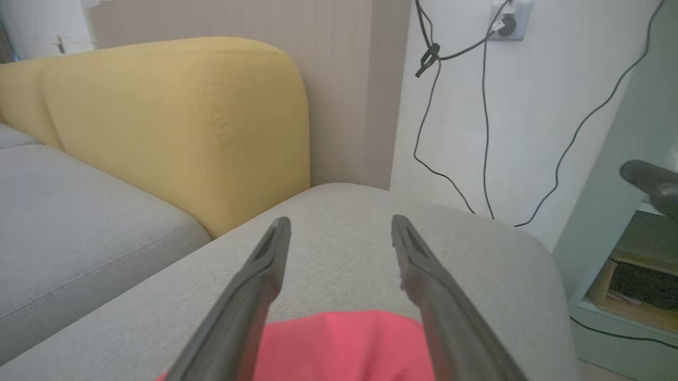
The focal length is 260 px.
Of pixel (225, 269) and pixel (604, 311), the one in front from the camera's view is pixel (225, 269).
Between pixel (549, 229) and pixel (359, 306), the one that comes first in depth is pixel (359, 306).
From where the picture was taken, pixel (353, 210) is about 19.6 in away.
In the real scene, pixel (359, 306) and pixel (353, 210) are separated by 9.1 in, point to point.
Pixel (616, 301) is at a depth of 21.6 in.
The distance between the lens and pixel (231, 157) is 20.6 in.
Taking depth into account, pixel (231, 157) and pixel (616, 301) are 35.4 in apart.
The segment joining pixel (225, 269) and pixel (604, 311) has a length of 30.9 in.
